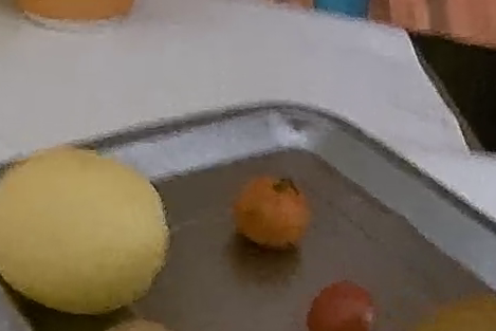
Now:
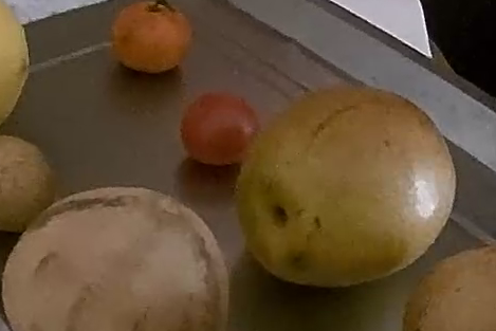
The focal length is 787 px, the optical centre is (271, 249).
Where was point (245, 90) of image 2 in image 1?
[358, 268]
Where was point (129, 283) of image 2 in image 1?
out of view
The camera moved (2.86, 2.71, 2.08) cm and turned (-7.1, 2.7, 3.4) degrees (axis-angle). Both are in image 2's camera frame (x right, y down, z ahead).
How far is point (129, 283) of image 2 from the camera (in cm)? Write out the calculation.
Same point in image 1: out of view, so can't triangulate
Depth by eye: about 16.1 cm
